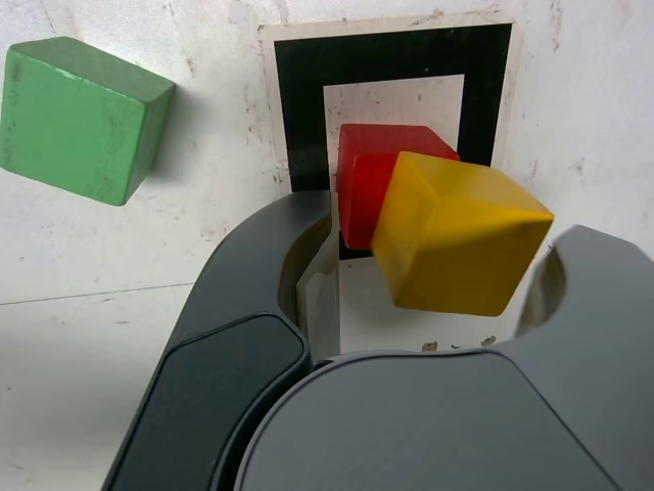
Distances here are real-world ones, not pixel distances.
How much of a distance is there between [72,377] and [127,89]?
191mm

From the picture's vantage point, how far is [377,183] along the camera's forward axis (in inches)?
5.94

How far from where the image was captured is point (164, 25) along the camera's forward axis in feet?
0.491

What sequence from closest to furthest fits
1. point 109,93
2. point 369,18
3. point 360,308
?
point 109,93, point 369,18, point 360,308

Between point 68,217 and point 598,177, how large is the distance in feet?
0.866

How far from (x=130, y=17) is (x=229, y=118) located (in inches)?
1.95

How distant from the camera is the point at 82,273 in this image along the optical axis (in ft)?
0.661

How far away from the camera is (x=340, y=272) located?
0.219 metres

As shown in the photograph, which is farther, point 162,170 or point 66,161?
point 162,170

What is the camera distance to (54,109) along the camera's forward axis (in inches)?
4.91

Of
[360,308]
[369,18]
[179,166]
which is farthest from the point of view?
[360,308]

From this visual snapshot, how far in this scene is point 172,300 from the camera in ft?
0.709

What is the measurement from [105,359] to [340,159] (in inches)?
7.14

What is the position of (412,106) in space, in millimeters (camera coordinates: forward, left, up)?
(176, -39, 61)

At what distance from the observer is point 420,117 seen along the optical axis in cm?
17.9

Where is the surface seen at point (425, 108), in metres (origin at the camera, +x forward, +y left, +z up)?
(0.177, -0.045, 0.061)

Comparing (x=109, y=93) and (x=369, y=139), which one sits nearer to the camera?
(x=109, y=93)

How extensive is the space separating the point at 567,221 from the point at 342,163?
0.446 feet

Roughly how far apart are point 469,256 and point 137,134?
11.4 centimetres

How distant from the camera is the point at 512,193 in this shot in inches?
4.99

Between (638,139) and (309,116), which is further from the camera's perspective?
(638,139)

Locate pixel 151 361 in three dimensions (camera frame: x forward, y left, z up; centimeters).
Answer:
(23.8, 10.3, -6.9)

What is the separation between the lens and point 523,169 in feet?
0.652
